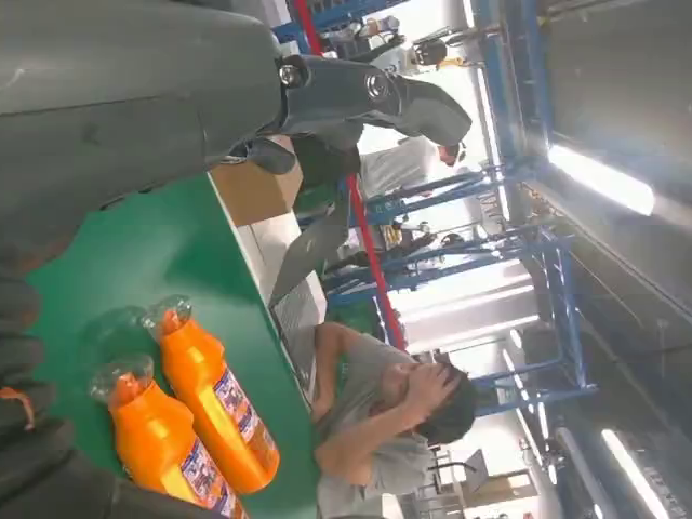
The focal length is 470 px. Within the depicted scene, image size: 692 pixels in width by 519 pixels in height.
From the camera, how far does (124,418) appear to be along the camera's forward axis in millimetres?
476

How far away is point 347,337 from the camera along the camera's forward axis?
1.417 meters

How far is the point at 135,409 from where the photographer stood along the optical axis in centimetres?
47.8

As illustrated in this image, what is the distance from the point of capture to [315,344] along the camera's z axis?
1.362 metres

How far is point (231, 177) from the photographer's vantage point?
3.155ft

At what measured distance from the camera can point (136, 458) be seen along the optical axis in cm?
47.5

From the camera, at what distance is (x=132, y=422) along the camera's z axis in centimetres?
47.7

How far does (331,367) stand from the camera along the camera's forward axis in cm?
132.4

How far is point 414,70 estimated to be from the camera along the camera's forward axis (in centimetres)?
367.6
